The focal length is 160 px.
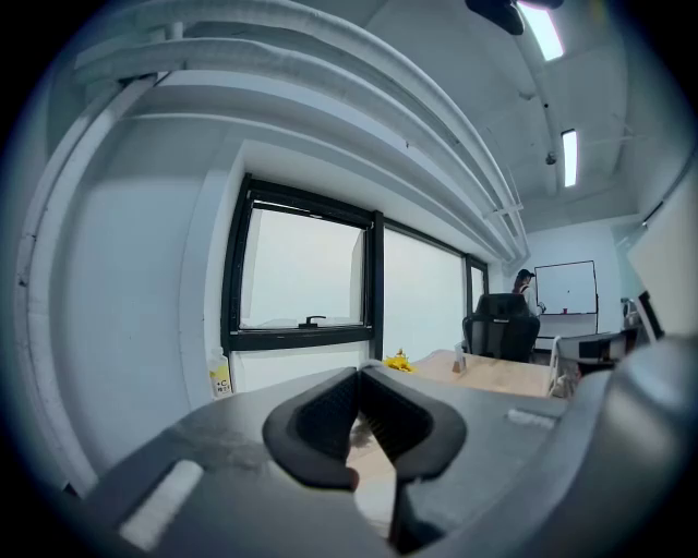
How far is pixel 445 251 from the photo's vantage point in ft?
5.874

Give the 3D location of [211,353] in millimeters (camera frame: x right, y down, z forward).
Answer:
(-480, 240, 425)

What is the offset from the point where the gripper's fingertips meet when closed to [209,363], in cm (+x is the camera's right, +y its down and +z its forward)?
(-48.3, 21.5, 29.8)

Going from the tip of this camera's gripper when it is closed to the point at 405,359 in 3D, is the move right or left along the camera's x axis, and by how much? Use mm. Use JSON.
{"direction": "right", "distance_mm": 176}

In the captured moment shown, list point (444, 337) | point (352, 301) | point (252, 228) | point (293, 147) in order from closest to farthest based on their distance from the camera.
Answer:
point (293, 147), point (252, 228), point (352, 301), point (444, 337)

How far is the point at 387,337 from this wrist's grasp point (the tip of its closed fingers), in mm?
1164

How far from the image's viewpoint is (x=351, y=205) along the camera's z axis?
1.093 meters

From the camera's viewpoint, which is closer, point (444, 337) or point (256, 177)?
point (256, 177)

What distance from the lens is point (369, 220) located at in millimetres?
1154

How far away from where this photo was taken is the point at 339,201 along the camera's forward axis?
104.9 centimetres

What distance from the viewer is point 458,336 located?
6.016 feet

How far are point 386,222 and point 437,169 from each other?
545 mm

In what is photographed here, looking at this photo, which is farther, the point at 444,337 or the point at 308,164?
the point at 444,337

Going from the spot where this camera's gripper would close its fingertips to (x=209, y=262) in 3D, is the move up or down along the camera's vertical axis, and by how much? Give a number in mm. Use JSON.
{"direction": "up", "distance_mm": 124}

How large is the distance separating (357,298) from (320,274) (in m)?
0.316

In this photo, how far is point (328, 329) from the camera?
0.977m

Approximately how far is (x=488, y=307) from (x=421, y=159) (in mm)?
1047

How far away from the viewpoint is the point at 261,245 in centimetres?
84.7

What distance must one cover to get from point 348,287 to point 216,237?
81.5 centimetres

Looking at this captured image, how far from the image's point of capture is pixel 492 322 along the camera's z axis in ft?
2.786

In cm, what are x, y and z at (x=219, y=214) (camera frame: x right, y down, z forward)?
(-49.9, -25.5, 48.8)

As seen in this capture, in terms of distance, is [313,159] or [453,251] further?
[453,251]

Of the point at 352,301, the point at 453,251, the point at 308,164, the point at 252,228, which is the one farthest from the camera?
the point at 453,251

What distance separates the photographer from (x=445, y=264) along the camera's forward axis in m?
1.769

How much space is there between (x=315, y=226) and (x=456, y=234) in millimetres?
1368

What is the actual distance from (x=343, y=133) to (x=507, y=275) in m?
3.654

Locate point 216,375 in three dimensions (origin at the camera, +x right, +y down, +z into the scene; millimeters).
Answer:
(-450, 305, 403)
